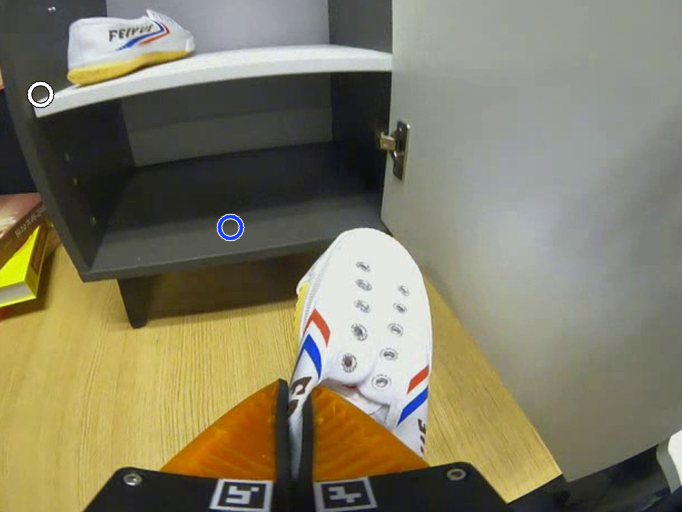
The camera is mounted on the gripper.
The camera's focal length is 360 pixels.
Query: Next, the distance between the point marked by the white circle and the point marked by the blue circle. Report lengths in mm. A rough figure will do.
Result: 248 millimeters
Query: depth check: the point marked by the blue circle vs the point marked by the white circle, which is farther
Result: the point marked by the blue circle
